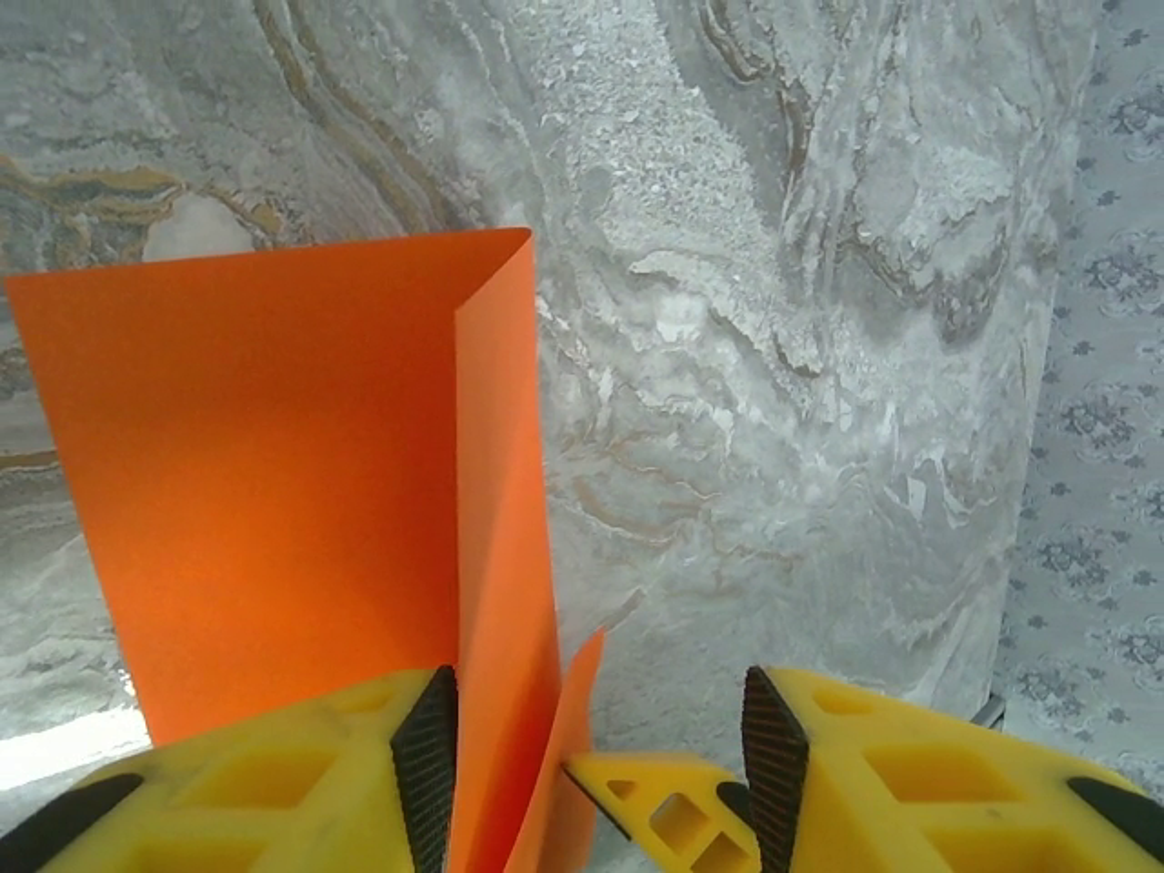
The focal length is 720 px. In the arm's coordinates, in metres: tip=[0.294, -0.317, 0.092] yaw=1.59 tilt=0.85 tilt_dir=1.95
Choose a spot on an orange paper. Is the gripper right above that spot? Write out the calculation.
Orange paper: at (297, 437)
Spot straight below the gripper: (343, 571)
Error right in the image ~ -0.007 m
Error up in the image ~ 0.028 m
Image right, in the arm's axes = (cos(yaw), sin(yaw)) = (cos(1.59), sin(1.59)) = (-0.019, 1.000)
Image up, in the arm's axes = (-sin(yaw), cos(yaw)) = (-1.000, -0.019)
Move = error right * image right + error up * image up = -0.007 * (-0.019, 1.000) + 0.028 * (-1.000, -0.019) = (-0.028, -0.008) m
Target = tip + move = (0.294, -0.317) + (-0.028, -0.008) = (0.266, -0.325) m
Distance to move = sqrt((-0.028)**2 + (-0.008)**2) = 0.029 m
Lined up (within 0.02 m)? 0.029 >= 0.02, so no
